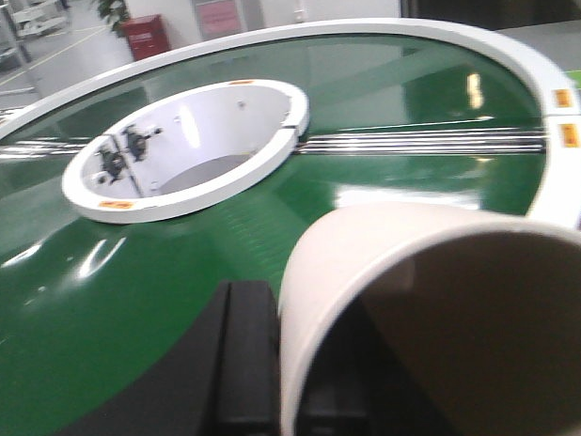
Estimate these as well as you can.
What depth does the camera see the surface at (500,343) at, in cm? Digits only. 14.2
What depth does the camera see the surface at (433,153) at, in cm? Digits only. 89.6
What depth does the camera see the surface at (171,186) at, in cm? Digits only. 140.2
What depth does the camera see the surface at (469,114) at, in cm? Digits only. 99.0
